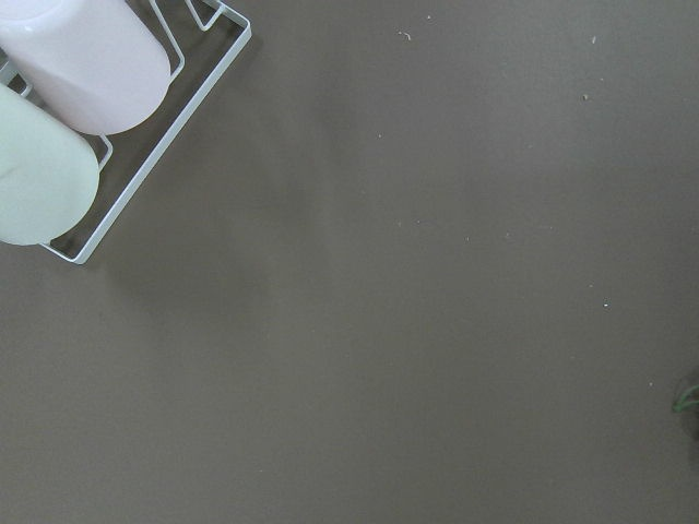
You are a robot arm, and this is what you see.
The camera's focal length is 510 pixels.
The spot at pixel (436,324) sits 38.7 centimetres from the camera.
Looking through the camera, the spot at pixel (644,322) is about 40.4 centimetres away.
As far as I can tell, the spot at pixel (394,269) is 39.0 centimetres from the camera.
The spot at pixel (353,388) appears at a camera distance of 37.4 centimetres.
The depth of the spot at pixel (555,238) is 40.7 centimetres.
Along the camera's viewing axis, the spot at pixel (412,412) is 37.6 centimetres out.
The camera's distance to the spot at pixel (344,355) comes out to 37.7 centimetres.
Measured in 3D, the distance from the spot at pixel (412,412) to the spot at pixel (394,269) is 10.7 centimetres.
